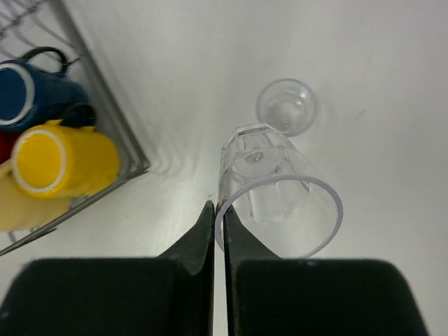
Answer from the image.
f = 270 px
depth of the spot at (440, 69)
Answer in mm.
About 328 mm.

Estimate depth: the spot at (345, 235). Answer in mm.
About 343 mm.

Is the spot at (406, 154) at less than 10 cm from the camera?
No.

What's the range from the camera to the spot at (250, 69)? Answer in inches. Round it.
About 14 in.

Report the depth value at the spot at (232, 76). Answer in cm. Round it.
About 37 cm.

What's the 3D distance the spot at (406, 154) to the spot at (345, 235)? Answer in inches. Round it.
About 5 in.

